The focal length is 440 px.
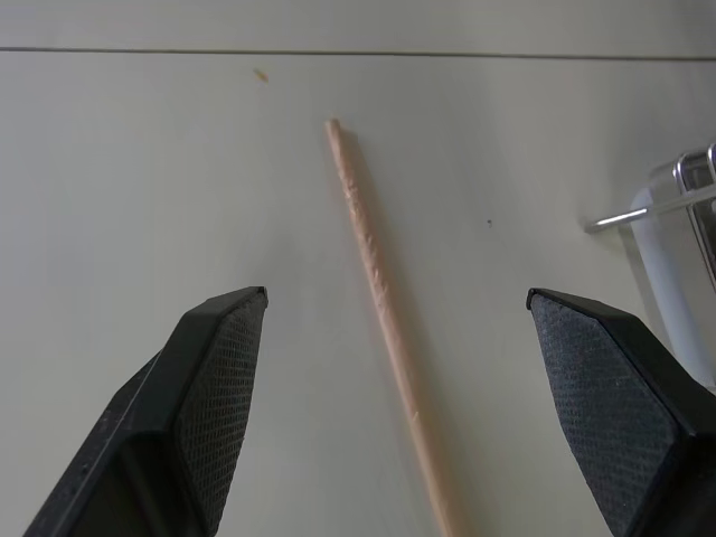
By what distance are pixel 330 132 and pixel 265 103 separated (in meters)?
0.025

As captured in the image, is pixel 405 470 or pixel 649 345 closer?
pixel 649 345

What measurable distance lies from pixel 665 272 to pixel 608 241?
0.069 ft

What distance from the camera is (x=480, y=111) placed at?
16.5cm

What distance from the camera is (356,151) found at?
6.11 inches

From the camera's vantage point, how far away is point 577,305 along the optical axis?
8.4 centimetres

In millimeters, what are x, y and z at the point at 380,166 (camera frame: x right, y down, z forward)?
(8, -37, 155)

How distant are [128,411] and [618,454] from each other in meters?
0.074

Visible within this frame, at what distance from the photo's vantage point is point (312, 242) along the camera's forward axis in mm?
147

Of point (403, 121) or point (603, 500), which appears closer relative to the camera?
point (603, 500)

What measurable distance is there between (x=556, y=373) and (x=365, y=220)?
80 millimetres

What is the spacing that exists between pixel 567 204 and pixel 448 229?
0.157ft

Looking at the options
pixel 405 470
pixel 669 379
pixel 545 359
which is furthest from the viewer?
pixel 405 470

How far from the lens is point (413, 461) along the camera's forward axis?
136mm

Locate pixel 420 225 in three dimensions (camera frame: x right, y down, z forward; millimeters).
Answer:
(21, -16, 153)

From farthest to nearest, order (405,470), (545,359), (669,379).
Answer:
(405,470), (545,359), (669,379)

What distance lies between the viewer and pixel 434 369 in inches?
5.62

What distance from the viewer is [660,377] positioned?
0.063 meters

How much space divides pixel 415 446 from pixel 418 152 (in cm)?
9.9

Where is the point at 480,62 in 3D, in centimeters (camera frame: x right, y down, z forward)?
(4.7, -8.1, 17.0)

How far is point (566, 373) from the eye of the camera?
0.086m

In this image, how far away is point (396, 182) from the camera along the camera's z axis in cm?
15.5
